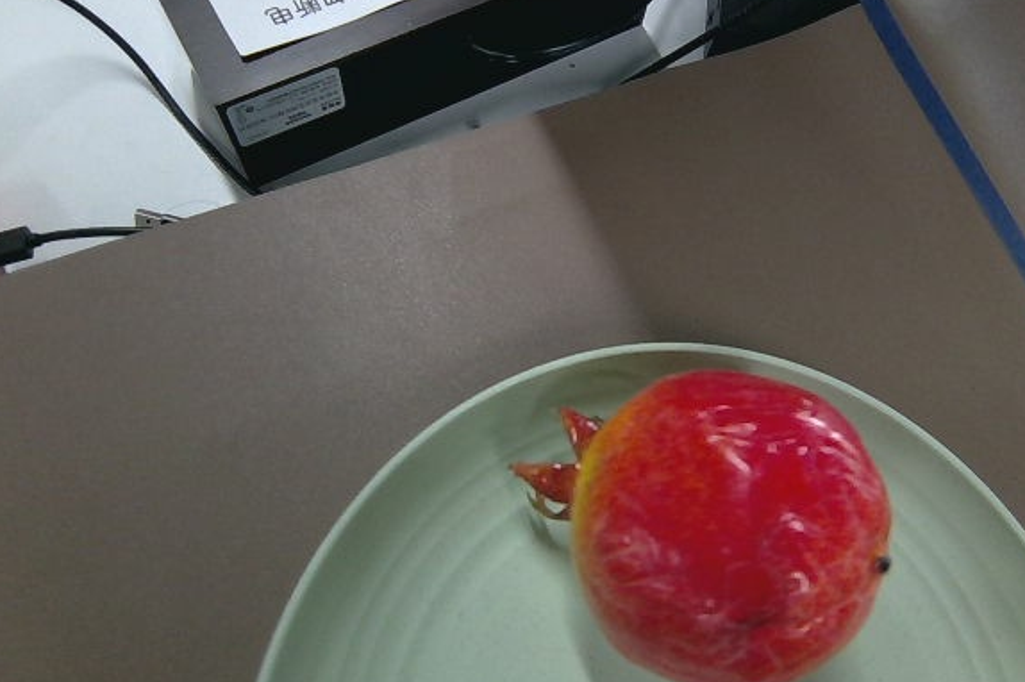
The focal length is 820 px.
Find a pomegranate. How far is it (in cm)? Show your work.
Pixel: (725, 504)
Edges: (585, 596), (862, 443)
Size in pixels = √((862 - 585)² + (596 - 443)²) = 316 px
Actual size ≈ 7.8 cm
Depth = focal length × actual size / size in pixels = 820 × 7.8 / 316 = 20.2 cm
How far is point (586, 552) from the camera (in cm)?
19.7
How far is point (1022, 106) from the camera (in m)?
0.338
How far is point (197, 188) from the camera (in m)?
0.388
